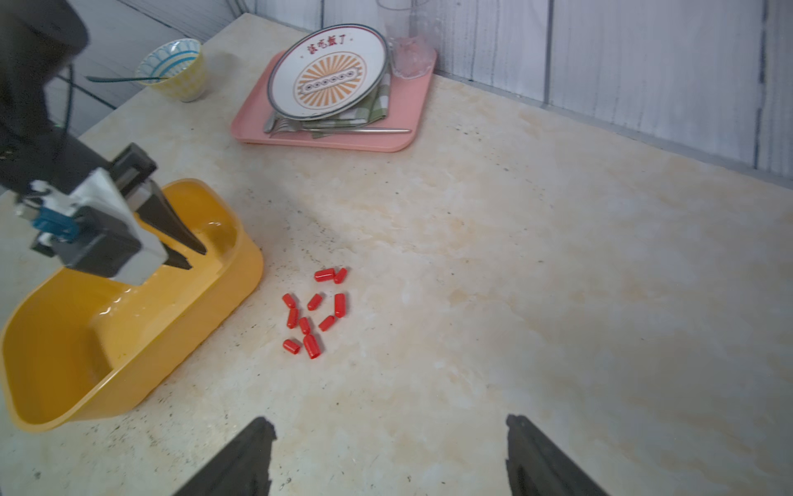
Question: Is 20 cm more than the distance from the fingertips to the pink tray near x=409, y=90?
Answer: No.

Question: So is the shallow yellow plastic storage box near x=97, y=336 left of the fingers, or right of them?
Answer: Left.

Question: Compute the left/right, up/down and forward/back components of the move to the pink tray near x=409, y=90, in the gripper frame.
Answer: Right by 2.3 cm, up by 11.6 cm and forward by 43.2 cm.

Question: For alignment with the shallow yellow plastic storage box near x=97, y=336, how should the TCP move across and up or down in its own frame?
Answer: Left by 35.4 cm and down by 13.5 cm.

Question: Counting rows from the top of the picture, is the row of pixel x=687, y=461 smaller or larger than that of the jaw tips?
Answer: Larger.

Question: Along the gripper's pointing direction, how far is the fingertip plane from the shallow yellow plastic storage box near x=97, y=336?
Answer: 19.3 cm.

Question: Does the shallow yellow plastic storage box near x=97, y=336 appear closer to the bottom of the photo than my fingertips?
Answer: No.

